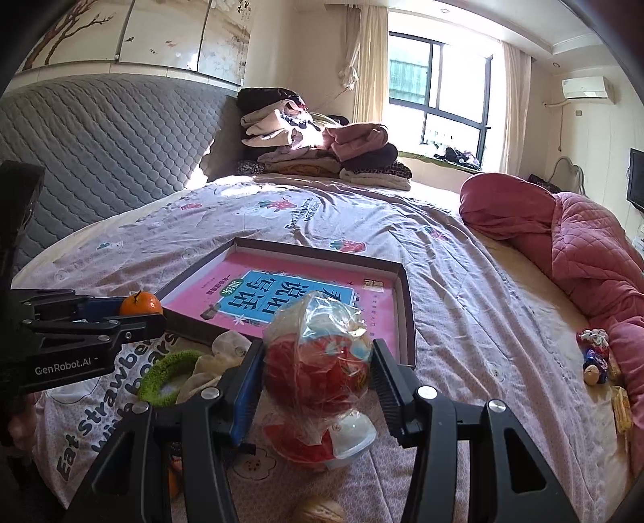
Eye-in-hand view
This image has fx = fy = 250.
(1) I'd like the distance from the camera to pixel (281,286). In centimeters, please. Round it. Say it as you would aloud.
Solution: Thirty-five centimetres.
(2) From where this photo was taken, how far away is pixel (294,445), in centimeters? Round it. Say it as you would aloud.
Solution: Thirteen centimetres.
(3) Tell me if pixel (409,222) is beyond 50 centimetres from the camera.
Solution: Yes.
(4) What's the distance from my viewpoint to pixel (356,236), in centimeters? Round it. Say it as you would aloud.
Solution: Fifty-five centimetres.
